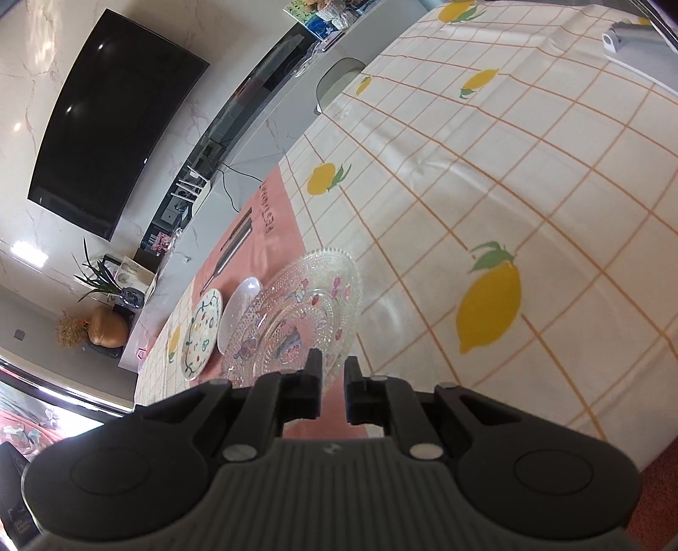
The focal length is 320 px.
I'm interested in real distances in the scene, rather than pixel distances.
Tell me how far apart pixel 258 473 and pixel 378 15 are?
1587mm

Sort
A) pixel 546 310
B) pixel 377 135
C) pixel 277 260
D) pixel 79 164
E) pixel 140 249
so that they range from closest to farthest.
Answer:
1. pixel 546 310
2. pixel 377 135
3. pixel 277 260
4. pixel 79 164
5. pixel 140 249

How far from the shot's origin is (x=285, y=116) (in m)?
1.29

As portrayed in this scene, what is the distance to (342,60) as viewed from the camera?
0.92 m

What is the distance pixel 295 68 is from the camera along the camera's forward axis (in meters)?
1.37

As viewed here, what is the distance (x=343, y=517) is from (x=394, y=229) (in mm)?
223

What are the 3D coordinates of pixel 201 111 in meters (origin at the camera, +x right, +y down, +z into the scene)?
(-0.686, -0.903, 1.363)

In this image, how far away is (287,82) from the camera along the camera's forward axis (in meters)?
1.35

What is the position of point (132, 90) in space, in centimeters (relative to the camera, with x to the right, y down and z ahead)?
(-96.8, -93.9, 108.1)

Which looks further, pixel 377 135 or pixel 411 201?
pixel 377 135

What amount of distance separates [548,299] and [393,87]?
0.33 metres

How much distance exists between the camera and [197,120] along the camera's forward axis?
4.557 ft

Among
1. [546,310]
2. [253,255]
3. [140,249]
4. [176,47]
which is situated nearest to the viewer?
[546,310]

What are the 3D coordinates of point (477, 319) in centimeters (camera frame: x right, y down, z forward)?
(8.0, 1.9, 16.4)

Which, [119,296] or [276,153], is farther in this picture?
[119,296]

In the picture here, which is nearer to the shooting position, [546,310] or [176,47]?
[546,310]

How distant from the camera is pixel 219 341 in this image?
0.36m

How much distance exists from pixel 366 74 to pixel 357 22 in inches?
42.07

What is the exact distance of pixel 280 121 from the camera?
1.30m

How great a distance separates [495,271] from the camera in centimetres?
16.6

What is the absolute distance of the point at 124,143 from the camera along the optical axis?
1247 mm

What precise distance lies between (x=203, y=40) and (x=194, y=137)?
0.54 metres

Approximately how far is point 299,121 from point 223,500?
1509 mm
